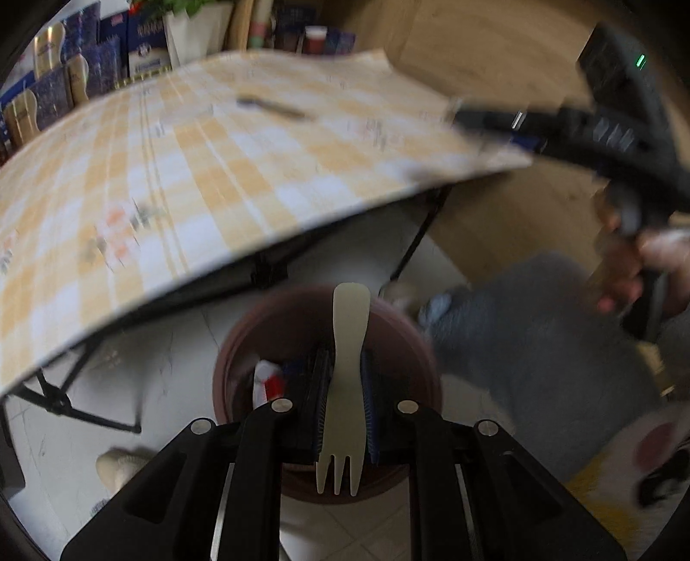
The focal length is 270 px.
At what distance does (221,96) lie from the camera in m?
0.268

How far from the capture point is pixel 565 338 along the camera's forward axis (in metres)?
0.182

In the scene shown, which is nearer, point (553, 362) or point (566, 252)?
point (553, 362)

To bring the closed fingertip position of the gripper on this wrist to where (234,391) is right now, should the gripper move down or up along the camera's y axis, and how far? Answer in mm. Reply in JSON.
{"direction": "down", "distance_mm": 89}

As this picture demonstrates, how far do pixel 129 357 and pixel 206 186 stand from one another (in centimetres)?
59.9

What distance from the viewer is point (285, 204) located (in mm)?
175

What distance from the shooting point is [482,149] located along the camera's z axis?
36.4 cm

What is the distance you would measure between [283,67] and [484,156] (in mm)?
431

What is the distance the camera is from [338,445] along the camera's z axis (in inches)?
4.28

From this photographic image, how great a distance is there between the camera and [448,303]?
0.417 meters

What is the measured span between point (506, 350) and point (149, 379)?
70.5 centimetres

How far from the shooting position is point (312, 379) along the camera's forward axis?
95 millimetres

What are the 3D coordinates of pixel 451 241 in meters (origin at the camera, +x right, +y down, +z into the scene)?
(0.380, -0.160, 0.871)

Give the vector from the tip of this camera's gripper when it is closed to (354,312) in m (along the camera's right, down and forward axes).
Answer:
(0.007, -0.021, 0.018)

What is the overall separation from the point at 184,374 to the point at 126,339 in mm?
205

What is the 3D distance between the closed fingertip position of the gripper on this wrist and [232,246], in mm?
90

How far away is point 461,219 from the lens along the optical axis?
0.799m

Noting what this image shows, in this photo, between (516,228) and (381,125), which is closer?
(381,125)

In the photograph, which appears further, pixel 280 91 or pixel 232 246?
pixel 280 91

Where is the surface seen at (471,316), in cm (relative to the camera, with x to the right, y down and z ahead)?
(17.9, 4.1, 33.9)

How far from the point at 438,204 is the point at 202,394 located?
26.88 inches

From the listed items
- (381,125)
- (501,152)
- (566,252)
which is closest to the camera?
(381,125)

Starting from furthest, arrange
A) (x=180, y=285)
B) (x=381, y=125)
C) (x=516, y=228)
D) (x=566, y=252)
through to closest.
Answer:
(x=516, y=228) → (x=566, y=252) → (x=381, y=125) → (x=180, y=285)

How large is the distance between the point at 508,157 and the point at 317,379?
53.0cm

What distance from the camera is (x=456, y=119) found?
0.125 meters

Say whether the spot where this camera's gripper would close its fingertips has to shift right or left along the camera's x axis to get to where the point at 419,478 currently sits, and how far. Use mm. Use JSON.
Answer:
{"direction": "right", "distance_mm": 19}

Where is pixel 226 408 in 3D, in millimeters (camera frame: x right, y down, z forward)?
(-119, 123, 230)
